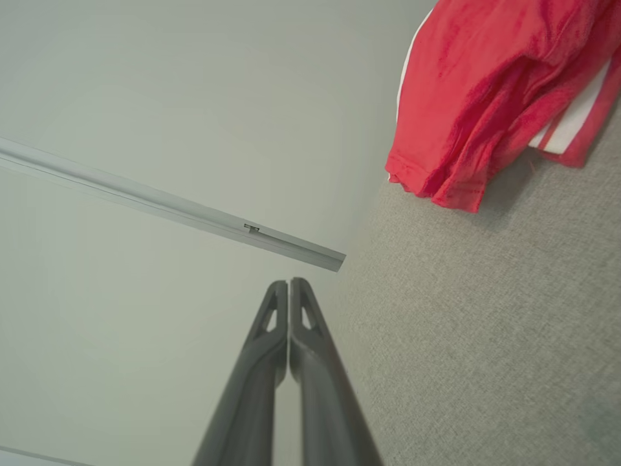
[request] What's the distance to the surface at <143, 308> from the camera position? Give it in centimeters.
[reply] It's 77.7 centimeters away.
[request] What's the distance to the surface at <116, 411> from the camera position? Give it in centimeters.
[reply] It's 89.1 centimeters away.
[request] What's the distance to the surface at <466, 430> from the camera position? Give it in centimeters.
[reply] It's 17.3 centimeters away.
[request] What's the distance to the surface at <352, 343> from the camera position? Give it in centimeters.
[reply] It's 32.8 centimeters away.
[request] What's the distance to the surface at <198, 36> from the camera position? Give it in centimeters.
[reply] It's 59.4 centimeters away.
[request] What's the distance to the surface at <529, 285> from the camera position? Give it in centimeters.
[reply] It's 17.6 centimeters away.
